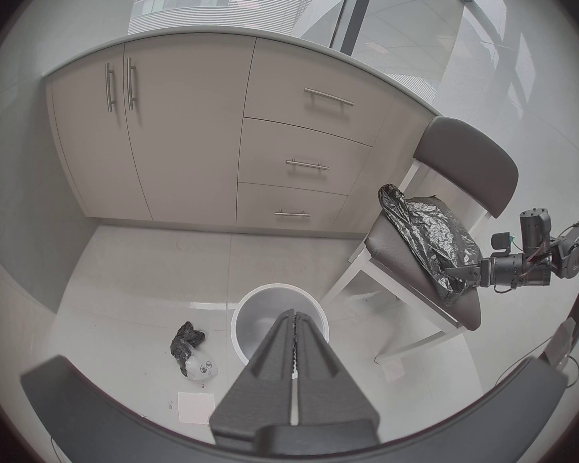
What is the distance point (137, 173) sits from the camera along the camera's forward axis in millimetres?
464

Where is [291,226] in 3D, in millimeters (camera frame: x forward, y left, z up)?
(789, -10, 24)

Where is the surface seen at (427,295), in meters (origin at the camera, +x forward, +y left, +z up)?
(0.288, -0.291, -0.137)

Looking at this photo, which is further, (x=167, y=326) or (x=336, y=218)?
(x=336, y=218)

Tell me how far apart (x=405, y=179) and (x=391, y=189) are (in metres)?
0.16

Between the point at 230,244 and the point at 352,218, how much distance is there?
1.978 ft

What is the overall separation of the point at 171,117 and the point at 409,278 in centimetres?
73.2

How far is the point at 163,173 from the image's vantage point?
0.49m

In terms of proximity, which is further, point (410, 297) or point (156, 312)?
point (156, 312)

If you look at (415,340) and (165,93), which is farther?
(415,340)

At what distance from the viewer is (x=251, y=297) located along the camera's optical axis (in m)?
0.41

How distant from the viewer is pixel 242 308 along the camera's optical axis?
0.39 metres

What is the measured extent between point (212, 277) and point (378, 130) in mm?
842

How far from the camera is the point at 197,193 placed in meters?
0.58

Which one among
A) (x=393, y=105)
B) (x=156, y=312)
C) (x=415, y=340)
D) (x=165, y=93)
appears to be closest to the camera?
(x=165, y=93)

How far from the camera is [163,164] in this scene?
0.47 m

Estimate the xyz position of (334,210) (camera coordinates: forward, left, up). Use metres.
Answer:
(0.751, -0.201, 0.096)

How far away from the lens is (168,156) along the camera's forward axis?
456 millimetres

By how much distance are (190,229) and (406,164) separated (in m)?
1.04

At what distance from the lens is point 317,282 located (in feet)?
2.50

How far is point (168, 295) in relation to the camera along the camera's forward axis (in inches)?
21.80

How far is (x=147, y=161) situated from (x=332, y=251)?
0.92 meters

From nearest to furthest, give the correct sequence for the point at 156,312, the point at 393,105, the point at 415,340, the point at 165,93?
the point at 165,93, the point at 393,105, the point at 156,312, the point at 415,340
